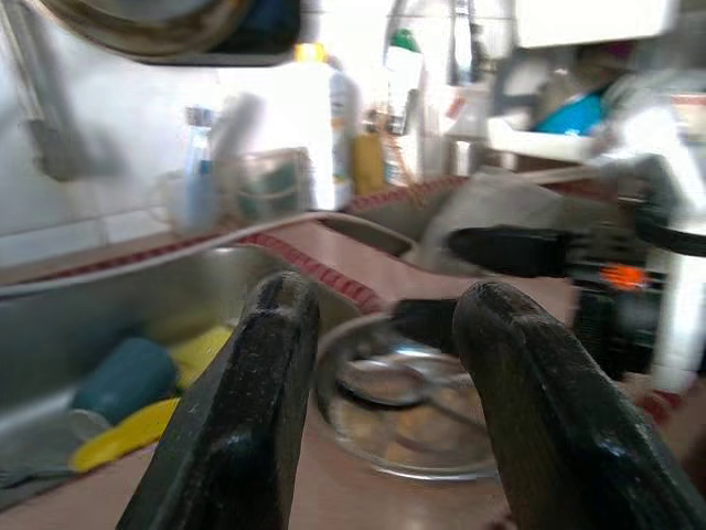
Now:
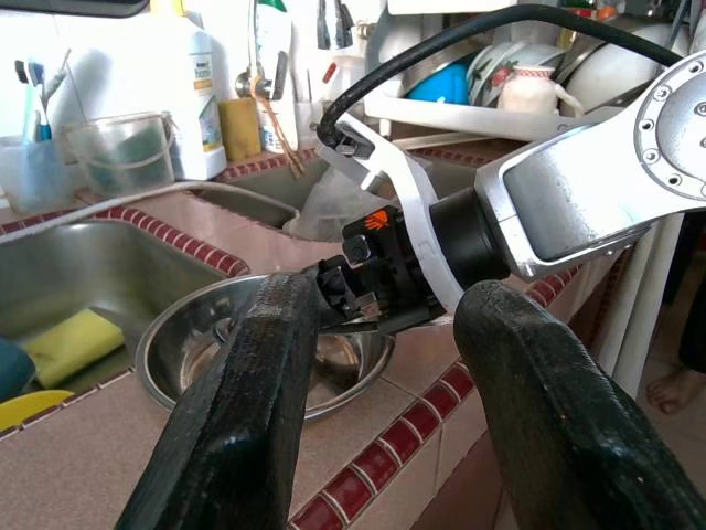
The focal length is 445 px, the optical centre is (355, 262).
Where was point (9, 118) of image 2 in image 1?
[178, 155]
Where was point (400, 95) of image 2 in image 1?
[529, 128]
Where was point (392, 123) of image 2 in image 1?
[517, 156]
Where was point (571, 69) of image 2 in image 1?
out of view
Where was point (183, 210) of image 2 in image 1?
[313, 238]
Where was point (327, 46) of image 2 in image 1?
[454, 83]
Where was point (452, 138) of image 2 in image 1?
[582, 172]
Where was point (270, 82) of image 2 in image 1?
[401, 118]
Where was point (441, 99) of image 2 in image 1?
[573, 132]
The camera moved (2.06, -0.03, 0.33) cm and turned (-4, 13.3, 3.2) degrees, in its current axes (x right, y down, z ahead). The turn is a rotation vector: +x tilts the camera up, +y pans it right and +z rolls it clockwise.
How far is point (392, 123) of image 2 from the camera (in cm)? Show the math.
In image 1: (517, 156)
Lens distortion: small
Without the rotation = (517, 156) rotated by (4, -13.3, -3.2) degrees = (403, 123)
Parallax in x = 403 − 392 = 11 px
Pixels from centre = 403 − 355 = 48 px
Depth = (focal length × move right − pixels from centre × move ahead) / parallax = (445 × 2.06 − 48 × 0.33) / 11 = (916.7 − 15.84) / 11 = 900.86 / 11 = 81.9 cm
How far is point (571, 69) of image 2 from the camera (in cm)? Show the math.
In image 1: out of view, so can't triangulate
Depth ≈ 67.5 cm
